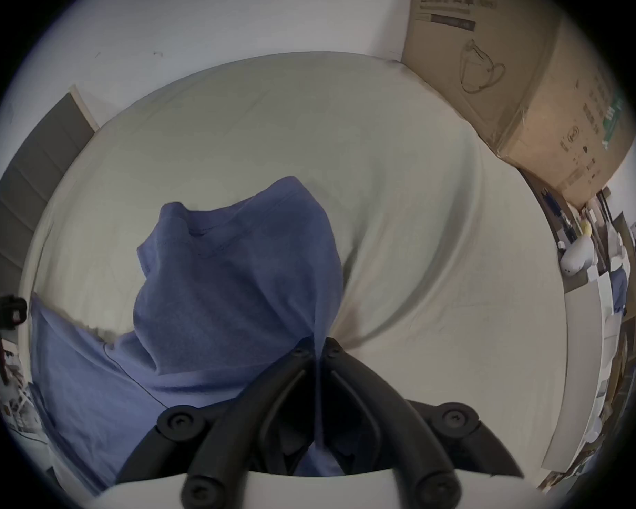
Question: Give the 3D distance separating the spot at pixel (197, 293) and the spot at pixel (384, 357). Roughly is fine.
Answer: ~5 inches

Question: Distance, the spot at pixel (326, 218) to the spot at pixel (145, 265)? Roughly is fine.
Answer: ~6 inches

Question: Tell me how far it is between the spot at pixel (334, 305) and the spot at pixel (240, 162). Roughly is fine.
Answer: ~6 inches

Question: What's the depth of the spot at pixel (197, 293) in this frame? Roughly is fine.
Answer: ~4 inches

